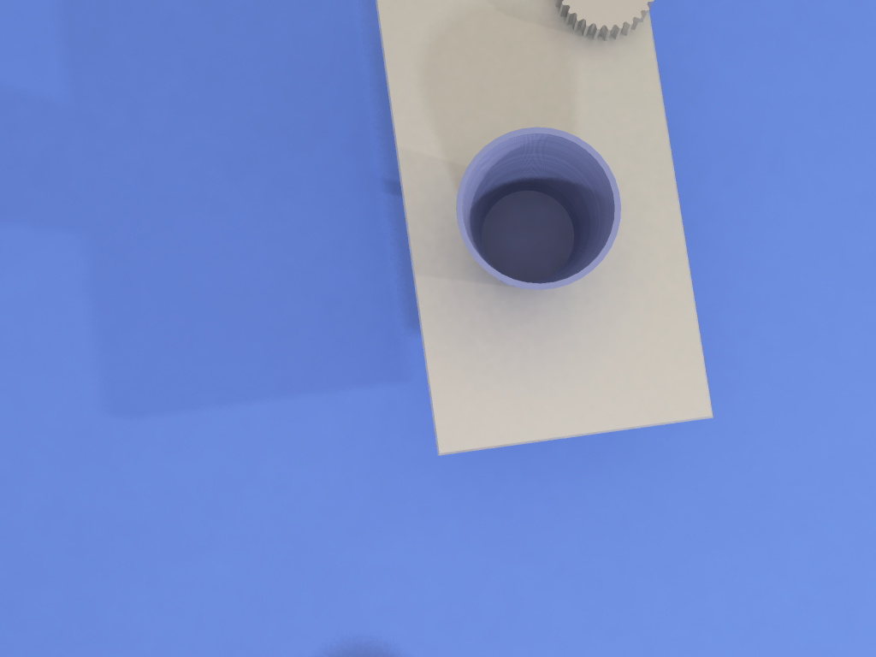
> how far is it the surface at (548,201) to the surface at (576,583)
Approximately 22 cm.
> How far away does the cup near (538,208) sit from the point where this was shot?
The depth is 78 cm.
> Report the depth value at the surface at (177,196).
It's about 87 cm away.
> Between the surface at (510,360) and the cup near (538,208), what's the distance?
roughly 8 cm
